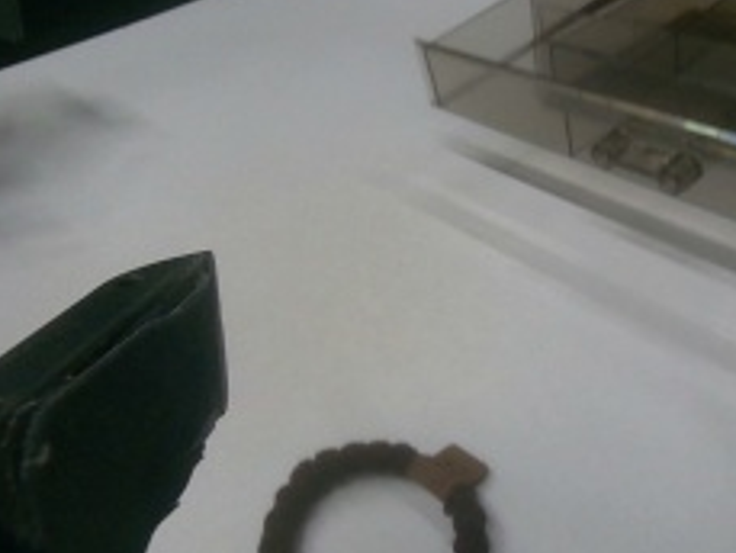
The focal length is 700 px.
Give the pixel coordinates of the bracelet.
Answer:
[377, 535]

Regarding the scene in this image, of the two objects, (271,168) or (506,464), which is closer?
(506,464)

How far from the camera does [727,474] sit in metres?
0.168

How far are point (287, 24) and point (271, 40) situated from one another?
0.032m

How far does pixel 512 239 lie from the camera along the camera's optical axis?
0.263m

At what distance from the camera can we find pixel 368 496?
0.194m

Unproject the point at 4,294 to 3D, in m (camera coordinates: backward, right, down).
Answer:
(-0.317, -0.147, 0.007)

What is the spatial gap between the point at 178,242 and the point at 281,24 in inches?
10.48

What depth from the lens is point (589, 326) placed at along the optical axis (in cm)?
21.9

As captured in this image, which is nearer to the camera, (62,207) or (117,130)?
(62,207)

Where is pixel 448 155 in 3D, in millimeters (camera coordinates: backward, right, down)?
(-322, 38, -56)

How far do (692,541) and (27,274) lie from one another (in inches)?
11.16

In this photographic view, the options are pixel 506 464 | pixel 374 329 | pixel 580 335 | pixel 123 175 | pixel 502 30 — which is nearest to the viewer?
pixel 506 464

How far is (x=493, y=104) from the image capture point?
256 mm

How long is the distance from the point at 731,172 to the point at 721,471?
82 mm

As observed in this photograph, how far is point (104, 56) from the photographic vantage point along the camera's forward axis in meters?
0.545

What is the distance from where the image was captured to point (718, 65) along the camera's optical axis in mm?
247

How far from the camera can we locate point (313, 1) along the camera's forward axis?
1.800ft
